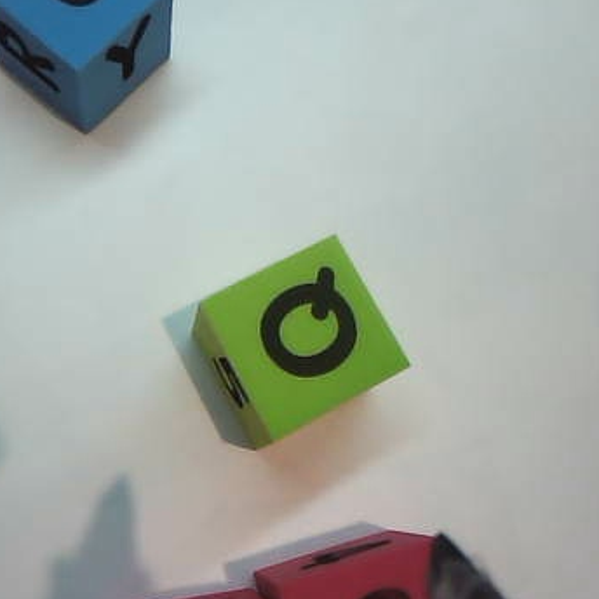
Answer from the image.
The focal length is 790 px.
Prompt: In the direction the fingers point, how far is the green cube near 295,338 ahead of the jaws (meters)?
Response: 0.140 meters

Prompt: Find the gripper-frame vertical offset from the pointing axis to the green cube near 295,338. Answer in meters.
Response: 0.068 meters down

